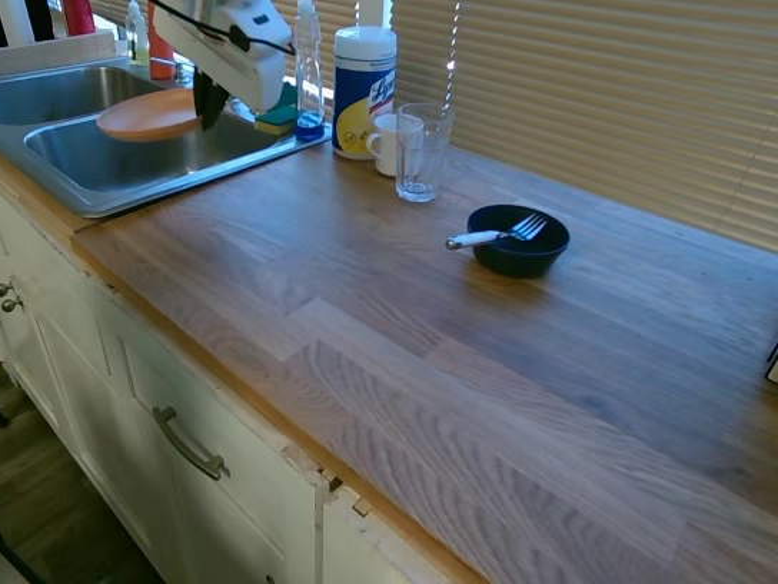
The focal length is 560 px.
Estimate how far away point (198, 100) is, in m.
0.766
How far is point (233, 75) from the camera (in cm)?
68.4
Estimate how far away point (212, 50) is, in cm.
68.8
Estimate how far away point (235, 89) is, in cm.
69.5
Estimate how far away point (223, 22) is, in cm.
62.4
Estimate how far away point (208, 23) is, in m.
0.635
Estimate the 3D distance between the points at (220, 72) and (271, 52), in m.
0.090
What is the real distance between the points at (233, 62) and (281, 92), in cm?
6.6
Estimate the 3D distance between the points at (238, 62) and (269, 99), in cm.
5.7
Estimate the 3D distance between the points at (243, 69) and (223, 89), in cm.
6.9
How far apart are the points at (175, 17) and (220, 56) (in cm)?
8.6
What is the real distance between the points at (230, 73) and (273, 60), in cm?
6.4
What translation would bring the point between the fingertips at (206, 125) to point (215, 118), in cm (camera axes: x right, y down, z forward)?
1.5, -0.7, -1.3
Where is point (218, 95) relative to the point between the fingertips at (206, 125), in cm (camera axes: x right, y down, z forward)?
2.8, -2.6, -6.3
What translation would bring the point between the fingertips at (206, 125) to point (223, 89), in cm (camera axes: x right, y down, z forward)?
3.6, -3.3, -6.7
